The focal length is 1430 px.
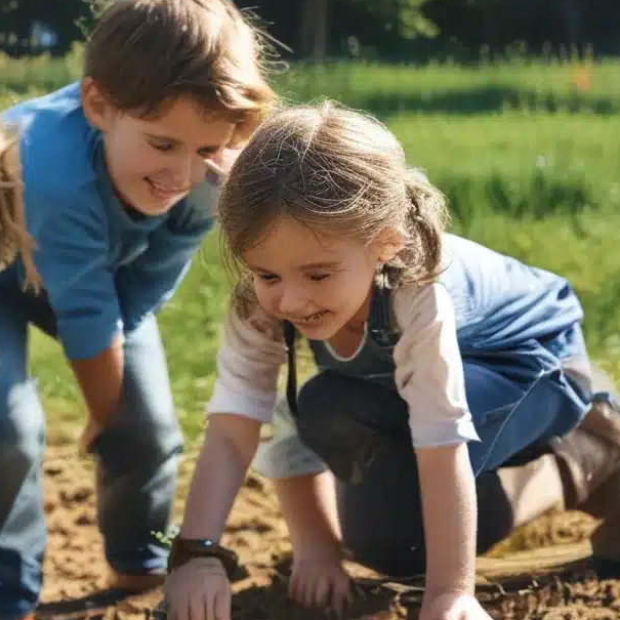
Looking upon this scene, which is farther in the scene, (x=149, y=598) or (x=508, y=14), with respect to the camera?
(x=508, y=14)

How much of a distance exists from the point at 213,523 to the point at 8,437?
63 centimetres

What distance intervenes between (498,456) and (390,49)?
21696 millimetres

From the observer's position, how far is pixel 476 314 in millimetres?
2998

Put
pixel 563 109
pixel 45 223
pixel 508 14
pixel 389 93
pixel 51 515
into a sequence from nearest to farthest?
pixel 45 223 → pixel 51 515 → pixel 563 109 → pixel 389 93 → pixel 508 14

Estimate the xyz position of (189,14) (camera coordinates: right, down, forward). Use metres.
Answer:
(-0.25, -0.62, 3.02)

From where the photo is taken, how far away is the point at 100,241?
313 cm

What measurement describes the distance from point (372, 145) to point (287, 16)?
22855mm

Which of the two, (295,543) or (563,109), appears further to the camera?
(563,109)

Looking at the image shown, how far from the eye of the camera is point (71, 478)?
4259mm

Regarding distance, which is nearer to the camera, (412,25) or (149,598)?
(149,598)

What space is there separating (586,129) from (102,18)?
578 centimetres

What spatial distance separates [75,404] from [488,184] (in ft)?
8.53

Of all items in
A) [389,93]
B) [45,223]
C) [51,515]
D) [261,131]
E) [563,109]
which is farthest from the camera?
[389,93]

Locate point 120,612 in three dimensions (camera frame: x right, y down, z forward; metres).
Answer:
(-0.45, 0.71, 3.36)

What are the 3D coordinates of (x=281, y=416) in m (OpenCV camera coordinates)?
(-0.06, 0.23, 3.13)

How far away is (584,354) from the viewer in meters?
3.25

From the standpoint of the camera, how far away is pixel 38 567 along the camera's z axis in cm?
319

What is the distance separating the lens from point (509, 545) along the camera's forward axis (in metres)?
3.49

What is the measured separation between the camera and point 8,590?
10.3ft

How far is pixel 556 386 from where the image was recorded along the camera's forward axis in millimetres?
3098

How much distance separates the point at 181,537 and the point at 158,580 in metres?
0.86

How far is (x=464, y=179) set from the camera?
676cm
